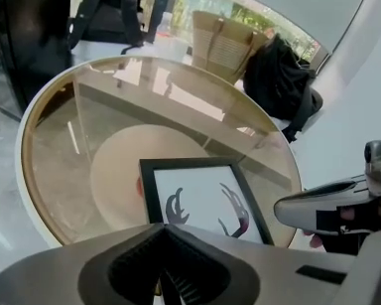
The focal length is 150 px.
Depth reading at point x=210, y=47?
563 millimetres

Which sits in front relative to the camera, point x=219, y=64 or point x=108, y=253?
point x=108, y=253

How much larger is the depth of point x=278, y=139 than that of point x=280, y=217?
278 millimetres

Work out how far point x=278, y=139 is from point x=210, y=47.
457 millimetres

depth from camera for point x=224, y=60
600 millimetres

